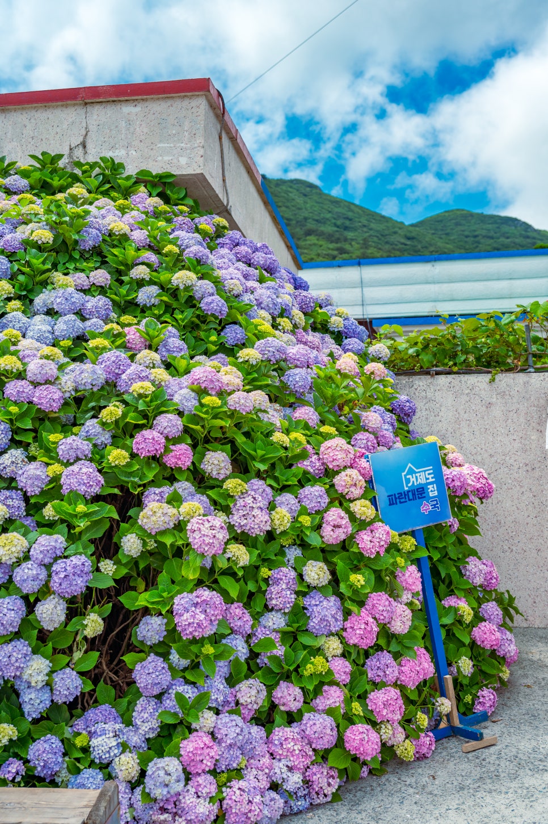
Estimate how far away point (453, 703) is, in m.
2.295
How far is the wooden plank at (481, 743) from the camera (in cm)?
216.0
